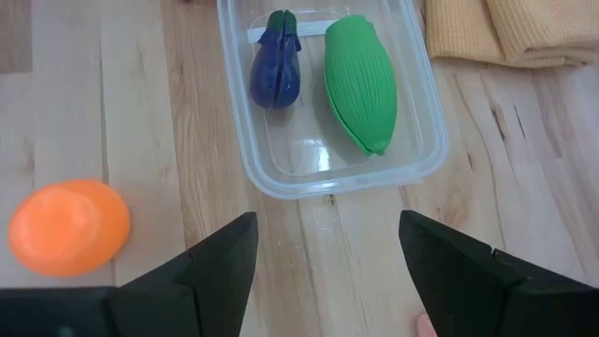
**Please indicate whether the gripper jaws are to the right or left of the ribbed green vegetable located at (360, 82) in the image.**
left

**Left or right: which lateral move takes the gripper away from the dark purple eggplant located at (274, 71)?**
right

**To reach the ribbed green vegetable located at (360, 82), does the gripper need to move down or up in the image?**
up

